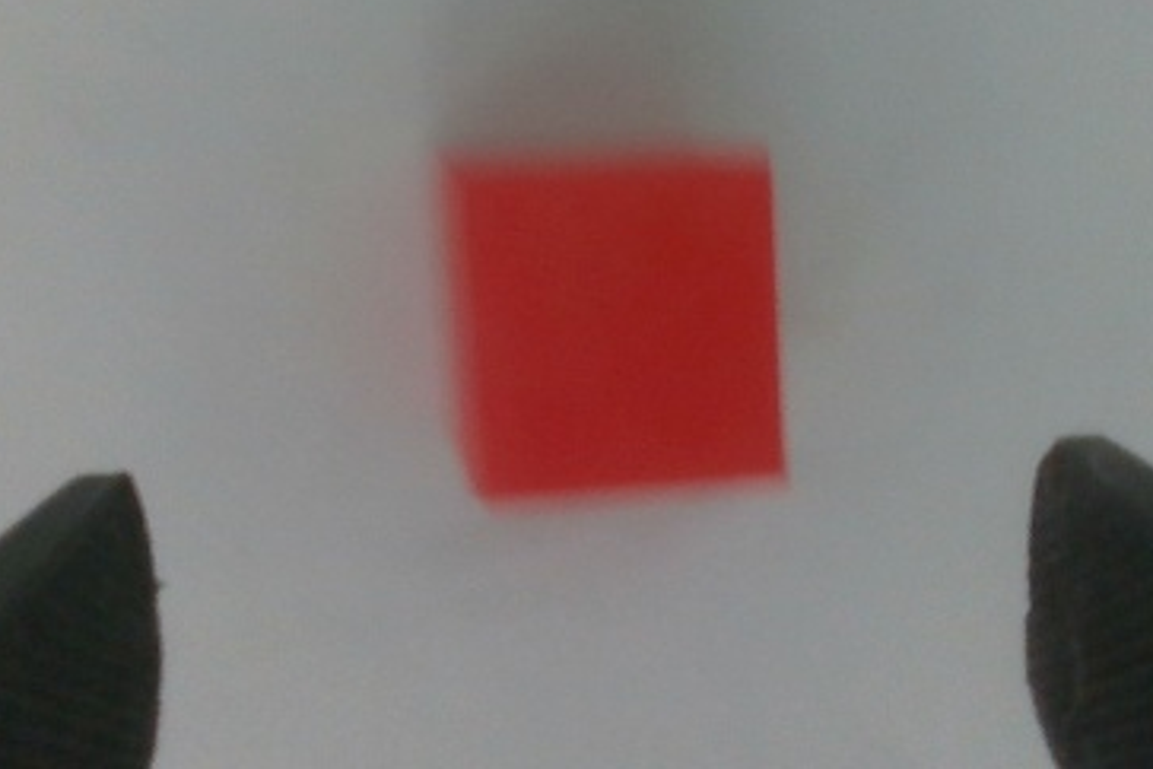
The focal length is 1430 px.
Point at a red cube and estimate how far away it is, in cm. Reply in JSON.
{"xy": [611, 246], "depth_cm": 21.2}
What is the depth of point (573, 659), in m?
0.272
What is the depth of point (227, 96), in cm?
25.9
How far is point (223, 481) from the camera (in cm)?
26.1
